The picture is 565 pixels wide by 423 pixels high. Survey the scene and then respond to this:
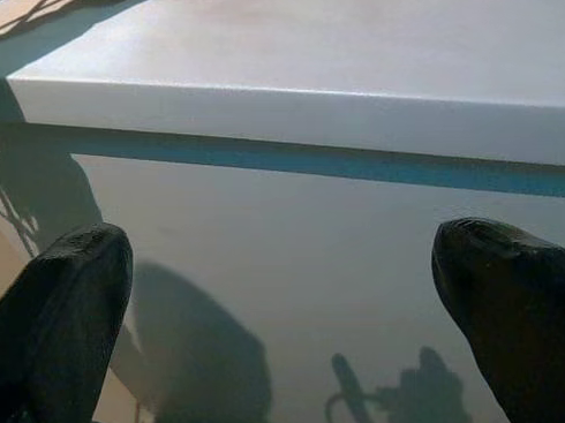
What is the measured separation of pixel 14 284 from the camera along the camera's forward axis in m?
0.07

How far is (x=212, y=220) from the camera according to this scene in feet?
1.16

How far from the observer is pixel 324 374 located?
51.8 centimetres

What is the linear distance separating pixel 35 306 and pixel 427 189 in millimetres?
252

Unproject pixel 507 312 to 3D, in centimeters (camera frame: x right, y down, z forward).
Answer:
(3.7, 1.7, 8.0)

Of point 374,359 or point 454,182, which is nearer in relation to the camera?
point 454,182

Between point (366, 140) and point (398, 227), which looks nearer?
point (366, 140)

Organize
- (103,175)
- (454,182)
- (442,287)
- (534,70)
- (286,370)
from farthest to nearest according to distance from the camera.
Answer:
(286,370) > (103,175) > (454,182) > (534,70) > (442,287)

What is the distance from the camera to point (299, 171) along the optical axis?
295 mm

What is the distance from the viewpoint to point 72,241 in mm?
86

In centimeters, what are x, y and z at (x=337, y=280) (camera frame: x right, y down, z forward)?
(4.3, 5.5, 37.7)

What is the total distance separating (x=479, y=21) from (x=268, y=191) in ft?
0.53

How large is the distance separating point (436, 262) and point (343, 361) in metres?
0.40

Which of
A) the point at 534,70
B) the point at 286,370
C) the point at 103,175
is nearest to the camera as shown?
the point at 534,70

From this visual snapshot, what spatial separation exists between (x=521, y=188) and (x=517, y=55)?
0.07m

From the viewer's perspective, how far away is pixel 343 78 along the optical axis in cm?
24.5

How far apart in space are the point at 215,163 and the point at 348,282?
0.488 feet

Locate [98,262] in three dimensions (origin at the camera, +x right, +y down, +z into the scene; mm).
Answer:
(-33, 9, 82)

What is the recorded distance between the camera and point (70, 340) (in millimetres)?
68

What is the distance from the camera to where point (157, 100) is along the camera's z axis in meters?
0.26

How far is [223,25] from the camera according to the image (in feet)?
0.98

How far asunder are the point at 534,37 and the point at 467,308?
22.3 centimetres

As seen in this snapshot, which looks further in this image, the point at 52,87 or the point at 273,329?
the point at 273,329
